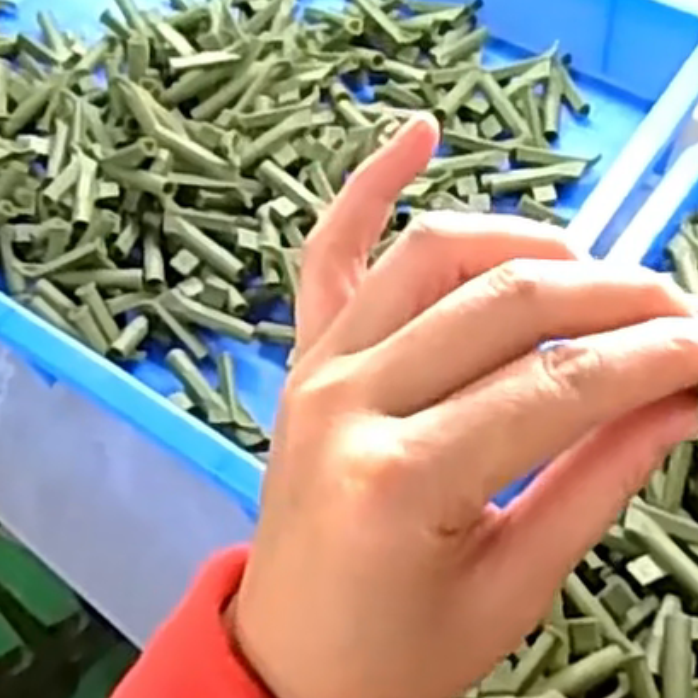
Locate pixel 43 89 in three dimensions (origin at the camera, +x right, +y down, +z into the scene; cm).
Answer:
(-18.6, -15.9, 67.8)

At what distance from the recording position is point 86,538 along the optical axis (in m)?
0.565

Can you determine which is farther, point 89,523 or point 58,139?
point 58,139

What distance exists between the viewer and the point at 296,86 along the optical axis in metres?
0.643

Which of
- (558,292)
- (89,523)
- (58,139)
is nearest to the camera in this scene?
(558,292)

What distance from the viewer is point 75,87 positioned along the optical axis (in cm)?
68.8

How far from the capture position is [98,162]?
62.7 cm

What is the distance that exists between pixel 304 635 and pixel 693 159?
0.390 metres

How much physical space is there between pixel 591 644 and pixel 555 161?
28.4cm

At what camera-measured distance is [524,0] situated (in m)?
0.673

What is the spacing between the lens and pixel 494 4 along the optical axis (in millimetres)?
686

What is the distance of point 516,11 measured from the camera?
0.681 meters

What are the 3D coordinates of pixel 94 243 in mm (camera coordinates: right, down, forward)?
(-134, -57, 592)

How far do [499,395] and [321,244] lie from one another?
73mm

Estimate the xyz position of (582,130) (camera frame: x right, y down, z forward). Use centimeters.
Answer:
(14.1, -13.2, 65.6)

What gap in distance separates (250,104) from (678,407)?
0.438 meters

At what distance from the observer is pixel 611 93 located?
67.2cm

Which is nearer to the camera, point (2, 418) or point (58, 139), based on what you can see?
point (2, 418)

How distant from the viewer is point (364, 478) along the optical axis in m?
0.226

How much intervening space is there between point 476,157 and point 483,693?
31.2 cm

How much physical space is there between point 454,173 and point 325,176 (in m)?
0.073

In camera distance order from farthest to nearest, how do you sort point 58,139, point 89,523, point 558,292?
point 58,139
point 89,523
point 558,292
